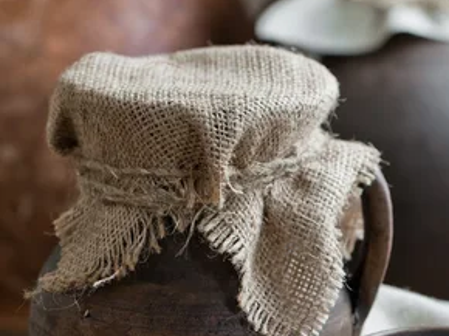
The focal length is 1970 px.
So how far away from us is the clay jug located at [429, 72] in this picture? Spell it out.
forty-four inches

So how far away from us is the burlap cloth cover located at [211, 175] in this picture? Spell it out.
thirty inches

So how far away from us is the surface at [39, 50] in this picture? Spell it out.
forty-four inches

So how far away from us is the surface at [150, 267] in this picture? Spell it out.
thirty inches

So how far away from us is the surface at [236, 75] in this picture? Spell it out.
thirty-one inches

So how far away from us is the surface at [440, 78] in this picture? Spell it out.
forty-four inches

What's the spatial distance between the surface at [150, 267] and the burlap cloth cover located at [211, 175]? Spell it out.
two inches

Now find how far the surface at [39, 50] is from the clay jug located at [429, 72]. Spell it out.
nine inches

